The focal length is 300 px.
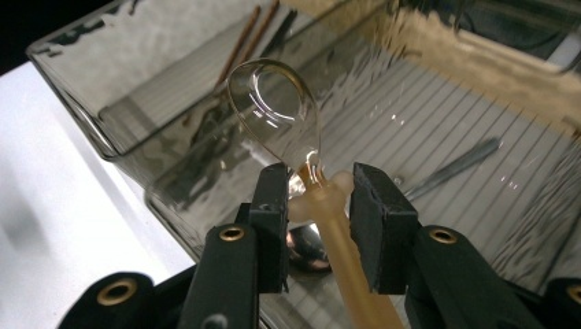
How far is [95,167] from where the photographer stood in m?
0.258

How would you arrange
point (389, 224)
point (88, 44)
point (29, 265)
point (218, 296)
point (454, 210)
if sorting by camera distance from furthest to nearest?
1. point (88, 44)
2. point (29, 265)
3. point (454, 210)
4. point (389, 224)
5. point (218, 296)

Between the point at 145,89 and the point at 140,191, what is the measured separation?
0.117 meters

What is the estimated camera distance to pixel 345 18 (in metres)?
0.225

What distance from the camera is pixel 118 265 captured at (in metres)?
0.209

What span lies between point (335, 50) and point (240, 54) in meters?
0.143

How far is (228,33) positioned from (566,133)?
317 millimetres

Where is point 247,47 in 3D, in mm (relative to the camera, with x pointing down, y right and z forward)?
(-124, -44, 312)

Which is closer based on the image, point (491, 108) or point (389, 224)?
point (389, 224)

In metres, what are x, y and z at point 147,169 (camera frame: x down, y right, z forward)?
(0.002, -0.084, 0.175)

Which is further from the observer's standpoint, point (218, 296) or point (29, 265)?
point (29, 265)

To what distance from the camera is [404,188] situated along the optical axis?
21.1 centimetres

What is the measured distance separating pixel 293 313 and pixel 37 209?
8.90 inches

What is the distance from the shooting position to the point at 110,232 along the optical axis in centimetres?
22.3

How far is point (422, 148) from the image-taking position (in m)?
0.225

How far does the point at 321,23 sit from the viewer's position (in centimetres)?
20.9

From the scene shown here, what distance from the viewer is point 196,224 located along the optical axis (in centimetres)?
21.5

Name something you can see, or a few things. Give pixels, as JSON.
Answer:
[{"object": "spoon", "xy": [277, 108]}]
